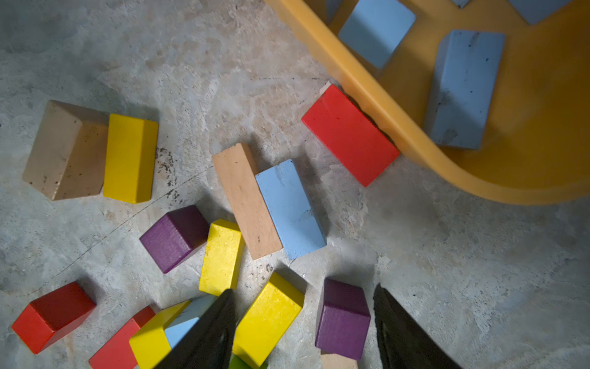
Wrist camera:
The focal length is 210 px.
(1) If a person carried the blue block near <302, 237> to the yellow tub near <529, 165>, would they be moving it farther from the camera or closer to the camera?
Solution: Closer
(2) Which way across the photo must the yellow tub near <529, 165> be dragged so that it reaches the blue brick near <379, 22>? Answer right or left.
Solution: Left
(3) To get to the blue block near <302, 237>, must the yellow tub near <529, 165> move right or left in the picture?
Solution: Left
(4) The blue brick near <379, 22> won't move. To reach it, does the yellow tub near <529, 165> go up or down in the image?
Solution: Up
